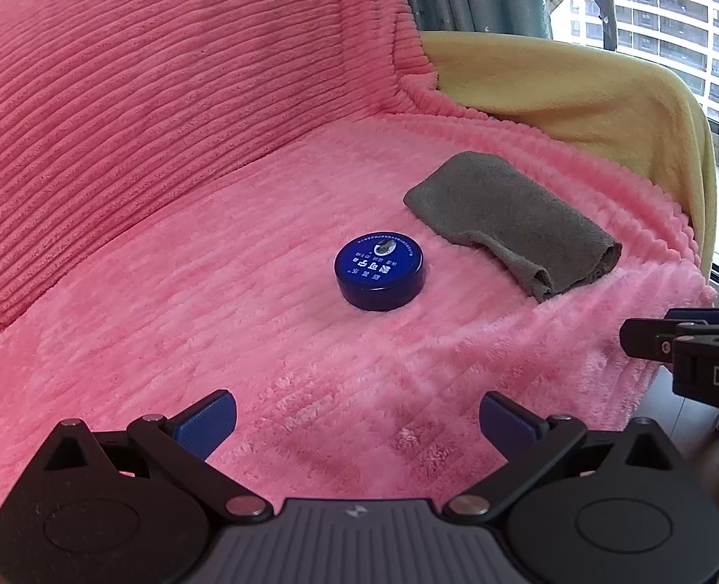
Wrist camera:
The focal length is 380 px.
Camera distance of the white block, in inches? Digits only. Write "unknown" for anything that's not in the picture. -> unknown
Estimate the camera's range to pixel x=370, y=42. Report lengths in inches. Digits only. -> 20.2
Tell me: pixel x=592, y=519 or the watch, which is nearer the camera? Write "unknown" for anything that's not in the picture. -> unknown
Could you estimate how far the folded grey cloth is from the camera, in inches? Digits only. Write "unknown" for anything that's not in the picture. -> 11.2
Locate a pink ribbed blanket and estimate the distance from the camera (inches). Write "unknown" for anything that's not in the picture. -> x=165, y=258, 14.2 in
Find the round dark-blue tin. Give the pixel, then the depth in inches. Write "unknown" for anything that's not in the picture. -> x=380, y=270, 10.6 in
